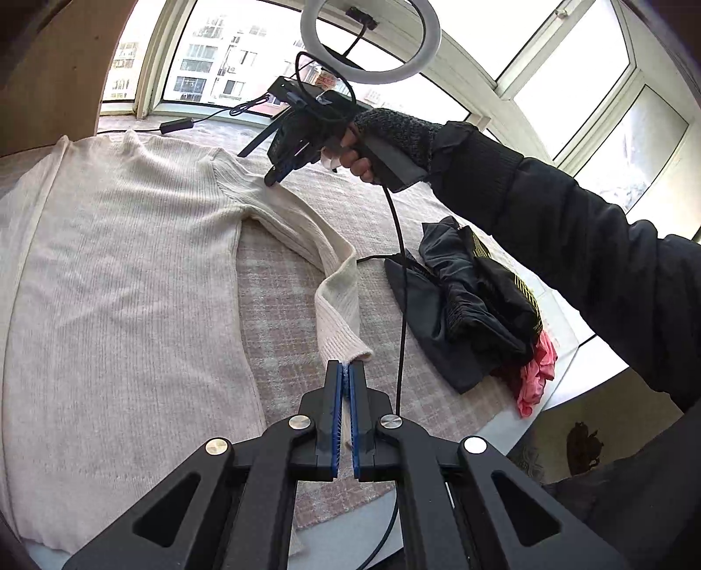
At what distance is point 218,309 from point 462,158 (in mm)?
271

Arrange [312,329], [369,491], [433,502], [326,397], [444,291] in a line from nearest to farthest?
1. [433,502]
2. [326,397]
3. [369,491]
4. [312,329]
5. [444,291]

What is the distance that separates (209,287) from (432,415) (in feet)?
0.883

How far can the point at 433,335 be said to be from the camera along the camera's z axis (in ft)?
1.091

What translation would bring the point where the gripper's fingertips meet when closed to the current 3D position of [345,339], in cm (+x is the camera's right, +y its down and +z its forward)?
(-0.1, -1.0, 1.8)

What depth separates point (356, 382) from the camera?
0.103 metres

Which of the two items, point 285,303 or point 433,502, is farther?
point 285,303

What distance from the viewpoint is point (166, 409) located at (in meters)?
0.149

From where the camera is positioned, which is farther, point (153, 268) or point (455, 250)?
point (455, 250)

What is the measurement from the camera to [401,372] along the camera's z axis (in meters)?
0.289

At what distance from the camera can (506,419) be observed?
0.338 m

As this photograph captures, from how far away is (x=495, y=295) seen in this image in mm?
363

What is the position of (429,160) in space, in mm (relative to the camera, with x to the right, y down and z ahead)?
(79, -130, 231)

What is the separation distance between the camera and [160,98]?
356mm

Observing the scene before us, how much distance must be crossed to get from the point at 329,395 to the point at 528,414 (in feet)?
1.499

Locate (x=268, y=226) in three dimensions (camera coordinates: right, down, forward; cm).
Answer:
(-9.5, -8.2, 30.8)

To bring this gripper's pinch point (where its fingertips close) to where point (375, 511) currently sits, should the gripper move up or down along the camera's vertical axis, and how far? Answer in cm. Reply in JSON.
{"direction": "down", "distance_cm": 15.3}

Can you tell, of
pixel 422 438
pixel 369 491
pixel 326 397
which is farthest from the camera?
pixel 369 491

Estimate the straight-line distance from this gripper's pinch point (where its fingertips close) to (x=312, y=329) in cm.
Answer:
13.8

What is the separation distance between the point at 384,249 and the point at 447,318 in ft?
0.493

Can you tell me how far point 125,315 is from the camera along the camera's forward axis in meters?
0.168

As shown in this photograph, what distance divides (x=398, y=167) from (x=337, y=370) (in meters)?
0.206

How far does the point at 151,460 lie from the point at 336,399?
153 millimetres

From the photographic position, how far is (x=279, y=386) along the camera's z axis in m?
0.214

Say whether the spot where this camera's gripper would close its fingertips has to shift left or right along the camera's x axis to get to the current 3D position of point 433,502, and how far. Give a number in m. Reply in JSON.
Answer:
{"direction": "right", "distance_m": 0.019}

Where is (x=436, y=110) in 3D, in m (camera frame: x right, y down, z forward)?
(0.287, -0.595, 0.690)

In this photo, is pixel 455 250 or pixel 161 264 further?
pixel 455 250
